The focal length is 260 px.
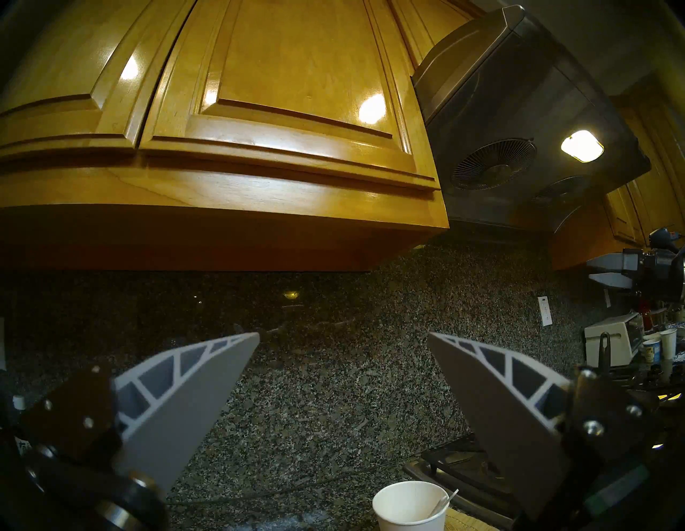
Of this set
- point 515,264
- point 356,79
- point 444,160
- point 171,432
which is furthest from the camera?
point 515,264

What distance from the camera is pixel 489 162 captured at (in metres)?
0.582

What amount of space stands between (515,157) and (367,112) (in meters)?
0.422

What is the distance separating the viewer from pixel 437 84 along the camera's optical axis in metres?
0.423

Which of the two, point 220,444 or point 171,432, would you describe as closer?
point 171,432

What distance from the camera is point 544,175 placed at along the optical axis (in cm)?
64.7

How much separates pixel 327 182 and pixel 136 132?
234mm

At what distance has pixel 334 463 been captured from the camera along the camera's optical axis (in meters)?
0.505

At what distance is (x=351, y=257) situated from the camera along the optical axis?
614 millimetres

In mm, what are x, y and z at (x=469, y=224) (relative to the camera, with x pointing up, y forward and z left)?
(138, 834, -424)

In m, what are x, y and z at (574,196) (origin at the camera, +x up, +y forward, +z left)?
(0.239, 0.768, -0.802)

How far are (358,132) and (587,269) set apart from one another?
145.4cm

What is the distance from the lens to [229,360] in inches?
3.54

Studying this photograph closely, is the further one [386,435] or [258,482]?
[386,435]

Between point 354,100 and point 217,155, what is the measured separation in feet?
0.743

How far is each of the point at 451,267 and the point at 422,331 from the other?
22.7 centimetres

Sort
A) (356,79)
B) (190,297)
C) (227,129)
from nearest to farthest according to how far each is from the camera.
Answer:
(227,129) → (356,79) → (190,297)

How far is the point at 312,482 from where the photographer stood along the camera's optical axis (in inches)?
18.81

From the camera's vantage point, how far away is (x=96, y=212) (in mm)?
241

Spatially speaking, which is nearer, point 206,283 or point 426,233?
point 426,233

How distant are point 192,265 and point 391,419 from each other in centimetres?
55.1

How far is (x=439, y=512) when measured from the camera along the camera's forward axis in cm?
22.3

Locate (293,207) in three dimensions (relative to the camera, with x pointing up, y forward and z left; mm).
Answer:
(73, 317, 59)
